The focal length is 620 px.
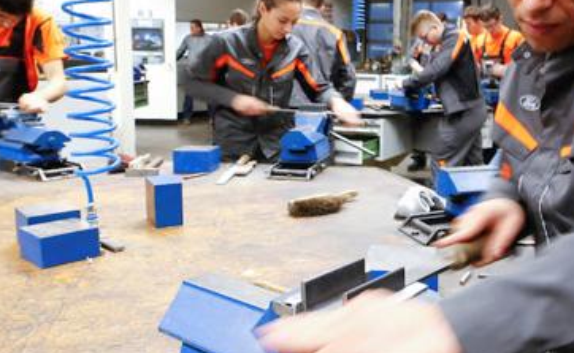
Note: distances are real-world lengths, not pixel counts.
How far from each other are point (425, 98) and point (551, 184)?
4.03 meters

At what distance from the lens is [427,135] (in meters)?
4.92

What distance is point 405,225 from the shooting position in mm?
1665

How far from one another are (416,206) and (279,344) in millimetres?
1248

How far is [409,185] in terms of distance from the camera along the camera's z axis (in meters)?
2.14

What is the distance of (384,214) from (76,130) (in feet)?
10.6

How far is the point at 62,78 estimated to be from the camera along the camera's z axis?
8.58ft

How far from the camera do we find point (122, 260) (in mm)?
1474

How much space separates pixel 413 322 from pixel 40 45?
101 inches

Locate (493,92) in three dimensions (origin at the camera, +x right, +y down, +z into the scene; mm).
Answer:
(1794, -725, 5151)

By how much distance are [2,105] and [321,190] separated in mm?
1302

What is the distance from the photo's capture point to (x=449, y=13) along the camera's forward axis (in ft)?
43.2

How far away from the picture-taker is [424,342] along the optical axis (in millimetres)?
464

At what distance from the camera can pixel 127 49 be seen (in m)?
4.10

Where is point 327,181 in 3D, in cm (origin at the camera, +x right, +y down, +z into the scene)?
(15, 2, 226)

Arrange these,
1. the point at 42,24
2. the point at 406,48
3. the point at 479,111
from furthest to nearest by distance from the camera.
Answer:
the point at 406,48
the point at 479,111
the point at 42,24

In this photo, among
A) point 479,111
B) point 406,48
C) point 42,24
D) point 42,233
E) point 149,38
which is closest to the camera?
point 42,233

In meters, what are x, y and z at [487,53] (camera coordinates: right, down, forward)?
(1.89, -1.16, 5.59)

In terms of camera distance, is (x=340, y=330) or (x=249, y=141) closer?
(x=340, y=330)

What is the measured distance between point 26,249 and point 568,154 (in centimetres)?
121

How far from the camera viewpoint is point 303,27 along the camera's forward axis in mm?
3321

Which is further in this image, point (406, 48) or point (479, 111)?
point (406, 48)

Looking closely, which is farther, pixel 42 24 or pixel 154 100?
pixel 154 100
